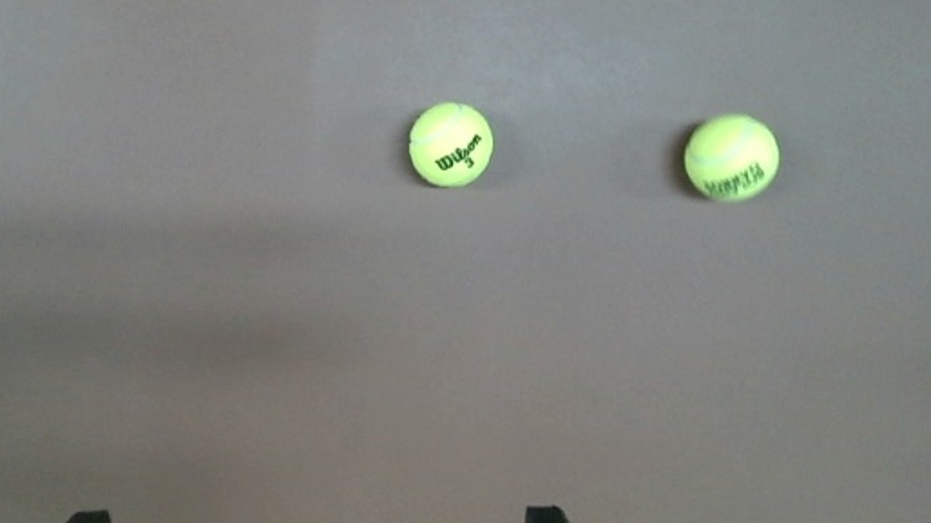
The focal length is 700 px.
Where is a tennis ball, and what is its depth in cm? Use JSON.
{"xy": [453, 143], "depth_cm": 55.9}
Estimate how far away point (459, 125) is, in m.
0.554
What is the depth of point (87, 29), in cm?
59.3
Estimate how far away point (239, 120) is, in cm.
60.7
